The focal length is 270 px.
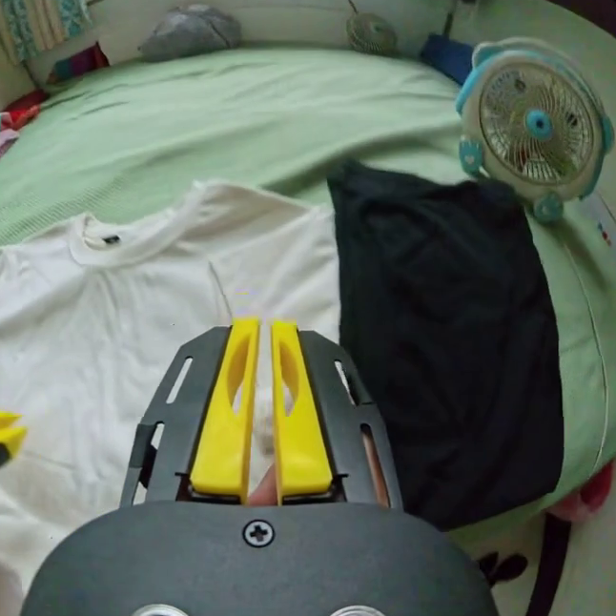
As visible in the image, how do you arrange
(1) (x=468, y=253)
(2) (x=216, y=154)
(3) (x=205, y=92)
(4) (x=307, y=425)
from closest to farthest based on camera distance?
(4) (x=307, y=425) < (1) (x=468, y=253) < (2) (x=216, y=154) < (3) (x=205, y=92)

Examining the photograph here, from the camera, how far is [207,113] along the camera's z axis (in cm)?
39.2

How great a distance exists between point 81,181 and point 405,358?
0.483 meters

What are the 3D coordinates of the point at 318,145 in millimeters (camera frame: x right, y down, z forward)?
(20, -230, 342)

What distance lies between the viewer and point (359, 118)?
40.9 cm

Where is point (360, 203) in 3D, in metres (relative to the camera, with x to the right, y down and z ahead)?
(0.055, -0.105, 0.257)

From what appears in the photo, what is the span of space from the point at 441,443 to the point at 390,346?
84 millimetres

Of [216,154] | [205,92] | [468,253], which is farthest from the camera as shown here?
[205,92]

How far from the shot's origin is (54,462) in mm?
132

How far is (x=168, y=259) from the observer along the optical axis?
8.87 inches

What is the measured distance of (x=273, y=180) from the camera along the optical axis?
273 millimetres

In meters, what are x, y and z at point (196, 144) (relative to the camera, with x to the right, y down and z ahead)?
(-0.154, -0.245, 0.329)

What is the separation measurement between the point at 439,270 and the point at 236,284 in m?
0.188

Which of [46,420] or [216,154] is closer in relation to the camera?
[46,420]

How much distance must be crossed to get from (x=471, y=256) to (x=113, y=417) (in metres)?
0.369

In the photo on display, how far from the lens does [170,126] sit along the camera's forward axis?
36.4cm

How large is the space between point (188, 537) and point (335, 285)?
21.4 cm

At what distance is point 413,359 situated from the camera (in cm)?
19.7

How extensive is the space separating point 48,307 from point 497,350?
44.6 cm

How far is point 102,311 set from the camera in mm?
201

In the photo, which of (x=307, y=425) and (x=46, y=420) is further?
(x=46, y=420)

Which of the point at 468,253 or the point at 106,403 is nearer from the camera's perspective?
the point at 106,403

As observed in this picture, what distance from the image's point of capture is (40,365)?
16.7cm
